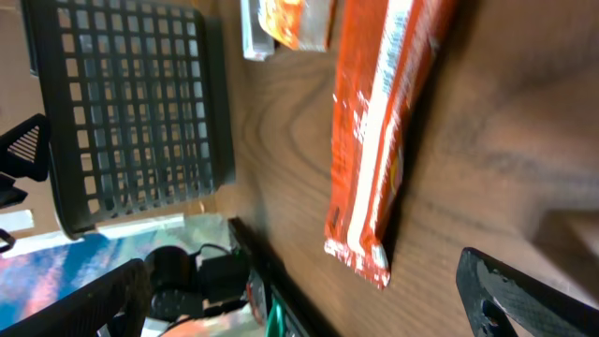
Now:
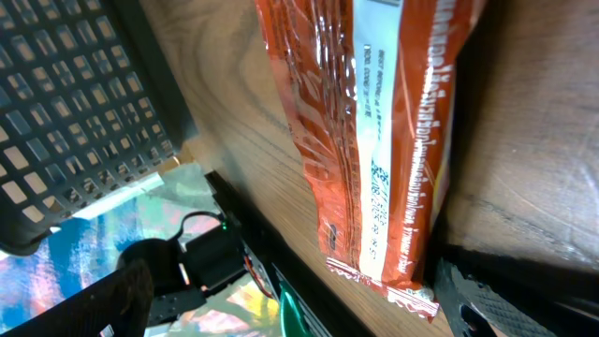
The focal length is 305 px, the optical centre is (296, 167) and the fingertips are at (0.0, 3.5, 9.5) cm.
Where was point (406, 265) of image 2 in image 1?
[375, 221]
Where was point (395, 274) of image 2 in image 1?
[367, 231]
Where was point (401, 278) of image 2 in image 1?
[370, 235]
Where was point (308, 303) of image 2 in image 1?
[294, 313]
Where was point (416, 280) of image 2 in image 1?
[377, 237]
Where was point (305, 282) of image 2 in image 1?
[296, 301]
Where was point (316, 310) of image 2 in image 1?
[300, 318]
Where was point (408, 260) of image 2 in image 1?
[376, 217]
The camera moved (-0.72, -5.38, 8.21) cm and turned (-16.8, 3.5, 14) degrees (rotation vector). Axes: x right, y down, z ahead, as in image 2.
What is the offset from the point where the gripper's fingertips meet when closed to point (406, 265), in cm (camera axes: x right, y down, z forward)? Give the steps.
Match in image 1: (375, 221)
Lens distortion: small
With the camera's turn undone = (375, 221) rotated by (16.8, -3.5, -14) degrees = (355, 113)
Parallax in y = 113 − 265 = -152 px
Pixels from centre = 113 − 167 = -54 px
Depth = (focal length × move down − pixels from centre × move ahead) ÷ parallax = (305 × (-5.38) − (-54) × 8.21) ÷ (-152) = (-1640.9 − (-443.34)) ÷ (-152) = -1197.56 ÷ (-152) = 7.9 cm
Right of the camera = (x − centre x) × depth ÷ focal length = (406 − 296) × 7.9 ÷ 305 = 2.8 cm
Down from the camera = (y − centre y) × depth ÷ focal length = (265 − 167) × 7.9 ÷ 305 = 2.5 cm
From the fingertips = (right, down, depth) − fingertips = (2.8, 2.5, 7.9) − (0.0, 3.5, 9.5) = (2.8, -1.0, -1.6) cm
Between the fingers? maybe
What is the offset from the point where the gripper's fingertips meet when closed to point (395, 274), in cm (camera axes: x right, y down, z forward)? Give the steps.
Match in image 1: (367, 231)
Lens distortion: small
With the camera's turn undone = (367, 231) rotated by (16.8, -3.5, -14) degrees = (349, 125)
Parallax in y = 125 − 274 = -149 px
Pixels from centre = 125 − 167 = -42 px
Depth = (focal length × move down − pixels from centre × move ahead) ÷ parallax = (305 × (-5.38) − (-42) × 8.21) ÷ (-149) = (-1640.9 − (-344.82)) ÷ (-149) = -1296.08 ÷ (-149) = 8.7 cm
Right of the camera = (x − centre x) × depth ÷ focal length = (395 − 296) × 8.7 ÷ 305 = 2.8 cm
Down from the camera = (y − centre y) × depth ÷ focal length = (274 − 167) × 8.7 ÷ 305 = 3.1 cm
From the fingertips = (right, down, depth) − fingertips = (2.8, 3.1, 8.7) − (0.0, 3.5, 9.5) = (2.8, -0.4, -0.8) cm
Between the fingers? maybe
